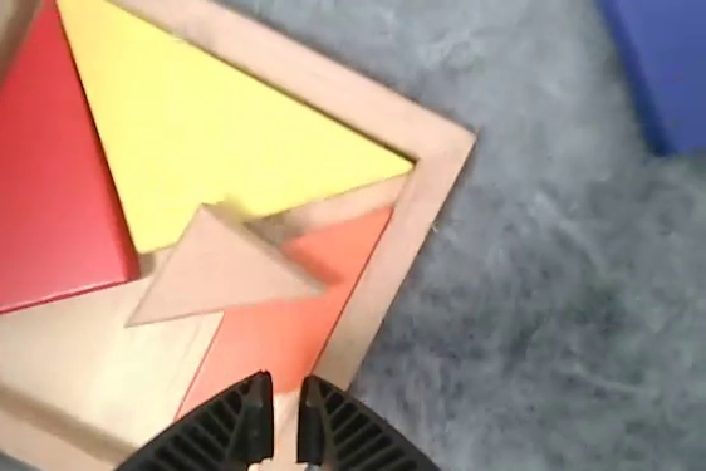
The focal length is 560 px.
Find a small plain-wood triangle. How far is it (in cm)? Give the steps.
Position in the image: (221, 266)
Opposite edges: (209, 206), (226, 308)
Span in pixels = √((226 − 209)² + (308 − 206)²) = 103 px
Actual span ≈ 2.5 cm
Depth = focal length × actual span ÷ span in pixels = 560 × 2.5 ÷ 103 = 13.6 cm
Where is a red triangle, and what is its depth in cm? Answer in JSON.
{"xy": [25, 229], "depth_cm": 14.1}
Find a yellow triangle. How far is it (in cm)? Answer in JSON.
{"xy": [194, 131], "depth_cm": 13.7}
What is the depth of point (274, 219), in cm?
14.1
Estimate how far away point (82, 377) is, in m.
0.15
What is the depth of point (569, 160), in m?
0.14
